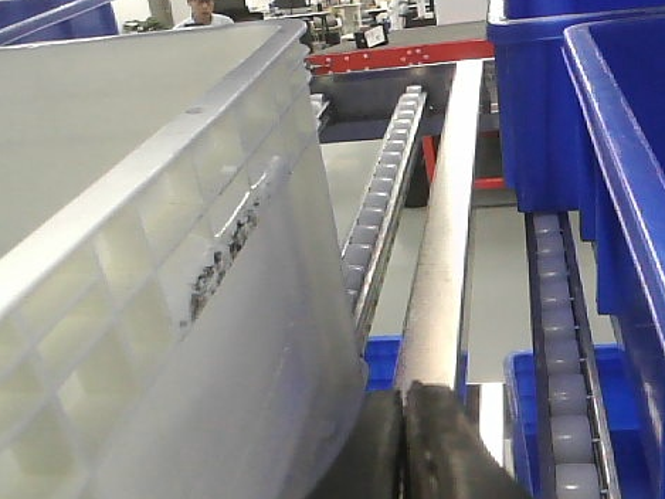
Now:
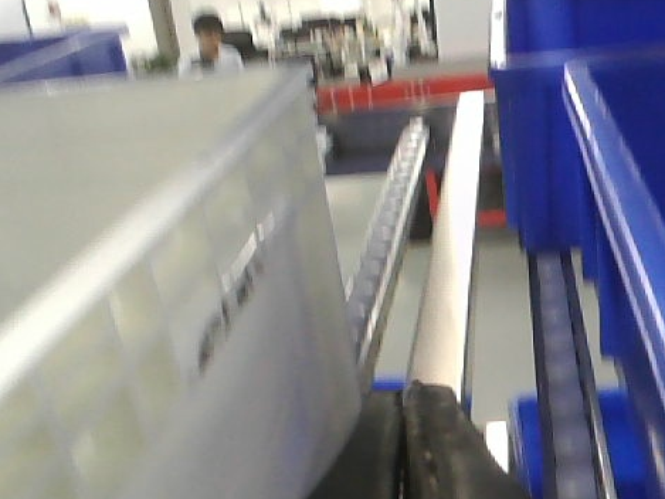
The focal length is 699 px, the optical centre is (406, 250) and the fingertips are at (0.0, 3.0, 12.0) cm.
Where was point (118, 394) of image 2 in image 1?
[107, 338]
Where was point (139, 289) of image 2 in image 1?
[128, 236]
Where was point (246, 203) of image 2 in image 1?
[238, 157]
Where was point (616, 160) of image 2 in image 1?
[617, 119]
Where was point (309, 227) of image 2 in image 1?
[304, 184]
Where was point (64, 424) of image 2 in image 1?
[50, 366]
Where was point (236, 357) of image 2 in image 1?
[229, 307]
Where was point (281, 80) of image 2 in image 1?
[274, 31]
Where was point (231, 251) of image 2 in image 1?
[223, 204]
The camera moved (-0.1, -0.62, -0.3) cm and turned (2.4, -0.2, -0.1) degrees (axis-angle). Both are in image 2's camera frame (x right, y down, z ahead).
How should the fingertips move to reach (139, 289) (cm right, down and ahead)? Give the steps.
Match in image 1: (128, 236)
Lens distortion: small
With the camera's turn undone = (128, 236) rotated by (-2.4, 0.2, 0.1) degrees = (131, 265)
Disparity in y = 265 − 289 = -24 px
Pixels from centre = 265 − 250 = 15 px
Depth = (focal length × move down − pixels from centre × move ahead) / disparity = (699 × (-0.62) − 15 × (-0.3)) / (-24) = (-433.38 − (-4.5)) / (-24) = -428.88 / (-24) = 17.9 cm
Right of the camera = (x − centre x) × depth / focal length = (139 − 406) × 17.9 / 699 = -6.8 cm
Down from the camera = (y − centre y) × depth / focal length = (289 − 250) × 17.9 / 699 = 1.0 cm
Offset = (right, down, depth) − fingertips = (-6.8, 1.0, 17.9) − (0.0, 3.0, 12.0) = (-6.8, -2.0, 5.9) cm
Is that point where the fingertips would close? no
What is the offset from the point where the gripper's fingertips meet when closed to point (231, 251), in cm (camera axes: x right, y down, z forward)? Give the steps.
Match in image 1: (223, 204)
Lens distortion: small
With the camera's turn undone = (223, 204) rotated by (-2.4, 0.2, 0.1) degrees = (226, 233)
Disparity in y = 233 − 251 = -18 px
Pixels from centre = 233 − 250 = -17 px
Depth = (focal length × move down − pixels from centre × move ahead) / disparity = (699 × (-0.62) − (-17) × (-0.3)) / (-18) = (-433.38 − 5.1) / (-18) = -438.48 / (-18) = 24.4 cm
Right of the camera = (x − centre x) × depth / focal length = (231 − 406) × 24.4 / 699 = -6.1 cm
Down from the camera = (y − centre y) × depth / focal length = (251 − 250) × 24.4 / 699 = 0.0 cm
Offset = (right, down, depth) − fingertips = (-6.1, 0.0, 24.4) − (0.0, 3.0, 12.0) = (-6.1, -3.0, 12.4) cm
Is that point where the fingertips would close? no
